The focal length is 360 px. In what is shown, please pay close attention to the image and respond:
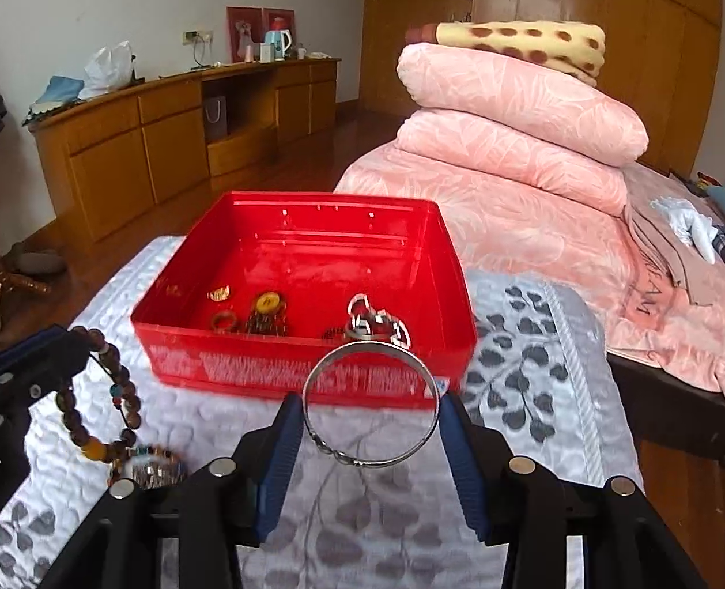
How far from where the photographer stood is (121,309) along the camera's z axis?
31.3cm

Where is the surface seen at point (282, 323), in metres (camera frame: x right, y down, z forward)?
(-0.070, 0.025, 0.305)

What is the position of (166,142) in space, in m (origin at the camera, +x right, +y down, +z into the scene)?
(-0.920, -0.723, 1.375)

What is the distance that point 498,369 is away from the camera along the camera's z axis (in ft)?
0.923

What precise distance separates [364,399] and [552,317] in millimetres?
226

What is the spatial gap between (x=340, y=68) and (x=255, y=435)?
3.895 meters

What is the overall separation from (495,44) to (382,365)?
84.9 centimetres

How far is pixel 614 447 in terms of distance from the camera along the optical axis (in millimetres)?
215

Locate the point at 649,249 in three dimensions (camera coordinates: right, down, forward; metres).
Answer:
(0.642, -0.110, 0.599)

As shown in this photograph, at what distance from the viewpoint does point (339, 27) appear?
283.7 centimetres

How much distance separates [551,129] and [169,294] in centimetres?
81.6

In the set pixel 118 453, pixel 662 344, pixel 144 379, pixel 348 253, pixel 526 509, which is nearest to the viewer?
pixel 526 509

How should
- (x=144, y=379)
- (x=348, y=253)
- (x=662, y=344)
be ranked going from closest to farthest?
1. (x=144, y=379)
2. (x=348, y=253)
3. (x=662, y=344)

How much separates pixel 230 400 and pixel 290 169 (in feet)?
6.178

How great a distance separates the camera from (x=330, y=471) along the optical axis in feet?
0.689

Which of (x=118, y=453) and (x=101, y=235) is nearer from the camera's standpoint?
(x=118, y=453)

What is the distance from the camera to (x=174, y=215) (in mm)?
1434

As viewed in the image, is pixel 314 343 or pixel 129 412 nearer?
pixel 129 412

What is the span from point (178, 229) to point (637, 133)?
1.604 meters

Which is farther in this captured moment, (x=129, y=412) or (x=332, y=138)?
(x=332, y=138)

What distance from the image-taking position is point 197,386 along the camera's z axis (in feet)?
0.804

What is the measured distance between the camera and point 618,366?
61.4cm

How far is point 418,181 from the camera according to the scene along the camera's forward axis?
752 mm
